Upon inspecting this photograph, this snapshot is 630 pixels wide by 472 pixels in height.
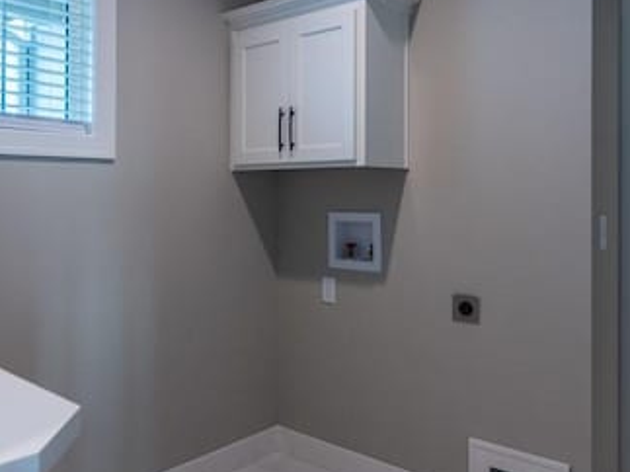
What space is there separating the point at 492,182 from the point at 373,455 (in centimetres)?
139

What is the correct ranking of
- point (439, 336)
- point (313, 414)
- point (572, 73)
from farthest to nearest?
point (313, 414)
point (439, 336)
point (572, 73)

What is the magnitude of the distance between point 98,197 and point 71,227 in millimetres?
161

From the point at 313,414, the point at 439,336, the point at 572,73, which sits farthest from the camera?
the point at 313,414

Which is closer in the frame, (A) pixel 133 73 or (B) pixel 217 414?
(A) pixel 133 73

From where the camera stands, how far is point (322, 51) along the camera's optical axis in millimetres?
2519

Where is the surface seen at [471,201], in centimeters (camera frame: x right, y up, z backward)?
(64, 15, -248)

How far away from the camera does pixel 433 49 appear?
255cm

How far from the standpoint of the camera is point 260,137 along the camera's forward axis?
2798 mm

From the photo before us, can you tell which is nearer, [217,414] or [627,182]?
[627,182]

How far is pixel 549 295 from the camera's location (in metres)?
2.29

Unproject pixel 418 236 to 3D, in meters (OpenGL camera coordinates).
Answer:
(0.45, 0.00, -2.65)

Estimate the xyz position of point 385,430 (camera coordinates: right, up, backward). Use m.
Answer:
(0.32, -0.88, -2.83)

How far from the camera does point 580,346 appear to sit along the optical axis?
7.33ft

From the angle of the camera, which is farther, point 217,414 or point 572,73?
point 217,414

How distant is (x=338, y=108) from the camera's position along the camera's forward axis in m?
2.48

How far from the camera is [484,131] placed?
7.94 feet

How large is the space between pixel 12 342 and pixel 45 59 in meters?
1.05

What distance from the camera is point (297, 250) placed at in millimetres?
3118

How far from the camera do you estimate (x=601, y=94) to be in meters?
2.25

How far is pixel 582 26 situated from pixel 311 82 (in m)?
1.08

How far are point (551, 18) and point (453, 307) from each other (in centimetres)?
120

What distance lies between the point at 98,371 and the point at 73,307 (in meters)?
0.29
